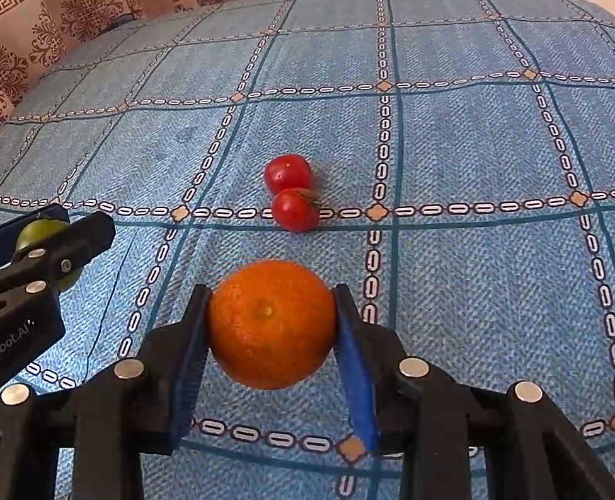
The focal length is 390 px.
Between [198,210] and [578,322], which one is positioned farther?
[198,210]

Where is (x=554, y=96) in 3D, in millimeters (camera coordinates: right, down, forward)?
(198, -111, 243)

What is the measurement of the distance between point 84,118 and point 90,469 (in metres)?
0.396

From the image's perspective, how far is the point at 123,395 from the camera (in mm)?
70

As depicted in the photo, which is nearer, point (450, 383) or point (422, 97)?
point (450, 383)

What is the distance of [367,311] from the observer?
0.616 ft

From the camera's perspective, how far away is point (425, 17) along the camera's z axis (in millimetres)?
355

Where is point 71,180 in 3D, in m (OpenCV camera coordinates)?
(-0.199, -0.054, 0.281)

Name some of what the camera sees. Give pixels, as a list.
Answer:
- green tomato (40, 234)

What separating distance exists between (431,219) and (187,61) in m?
0.313

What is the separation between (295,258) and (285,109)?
0.472ft

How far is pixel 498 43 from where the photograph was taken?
0.972ft

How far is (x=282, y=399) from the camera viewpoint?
17.0 cm

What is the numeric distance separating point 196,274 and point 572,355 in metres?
0.205

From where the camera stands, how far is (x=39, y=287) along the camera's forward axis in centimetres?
9.7

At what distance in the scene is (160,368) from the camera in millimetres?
81

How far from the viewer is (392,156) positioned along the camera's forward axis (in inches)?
9.53

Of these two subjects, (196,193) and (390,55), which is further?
(390,55)
